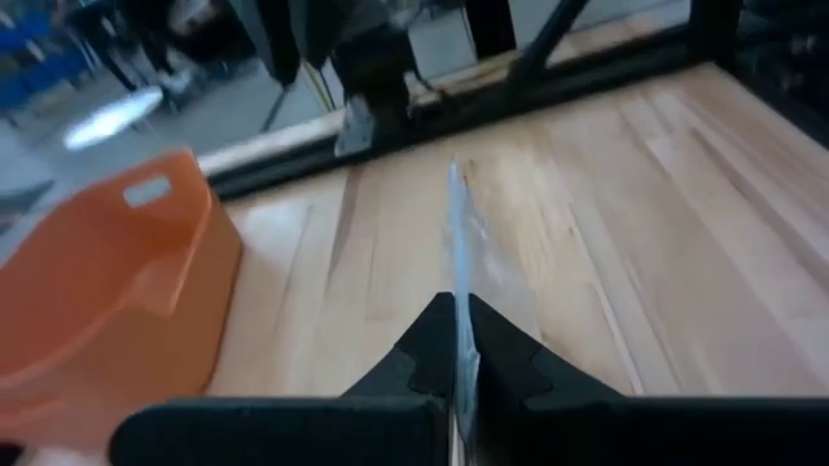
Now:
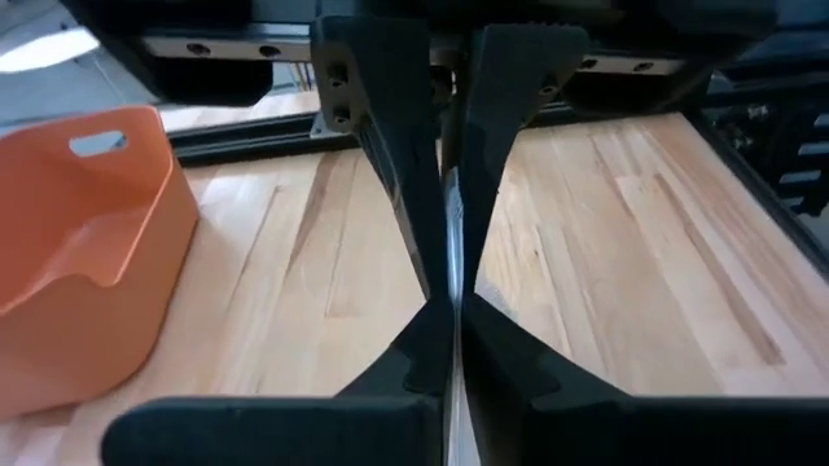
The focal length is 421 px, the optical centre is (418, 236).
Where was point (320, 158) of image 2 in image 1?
[347, 173]
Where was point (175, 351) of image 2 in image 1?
[232, 370]
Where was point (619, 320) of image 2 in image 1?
[667, 284]
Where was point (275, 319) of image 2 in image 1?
[319, 329]
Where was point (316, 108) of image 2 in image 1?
[339, 127]
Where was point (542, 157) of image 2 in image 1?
[567, 133]
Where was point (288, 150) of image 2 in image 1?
[317, 170]
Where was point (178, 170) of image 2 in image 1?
[217, 203]
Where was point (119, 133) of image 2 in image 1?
[163, 178]
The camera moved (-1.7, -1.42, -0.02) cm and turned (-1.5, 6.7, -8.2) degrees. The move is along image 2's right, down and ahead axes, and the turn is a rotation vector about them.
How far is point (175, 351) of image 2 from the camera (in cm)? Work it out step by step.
Match in image 1: (232, 370)
Lens distortion: small
Without the rotation = (232, 370) rotated by (1.5, -6.7, 8.2) degrees = (154, 333)
Parallax in x = 154 - 175 = -21 px
Pixels from centre = 154 - 418 = -264 px
Depth = (focal length · move right - pixels from centre · move ahead) / parallax = (421 · (-1.7) - (-264) · (-0.02)) / (-21) = (-715.7 - 5.28) / (-21) = -720.98 / (-21) = 34.3 cm
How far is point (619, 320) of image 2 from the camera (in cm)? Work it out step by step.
Match in image 1: (667, 284)
Lens distortion: small
Without the rotation = (667, 284) rotated by (1.5, -6.7, 8.2) degrees = (596, 300)
Parallax in x = 596 - 619 = -23 px
Pixels from centre = 596 - 418 = 178 px
Depth = (focal length · move right - pixels from centre · move ahead) / parallax = (421 · (-1.7) - 178 · (-0.02)) / (-23) = (-715.7 - (-3.56)) / (-23) = -712.14 / (-23) = 31.0 cm
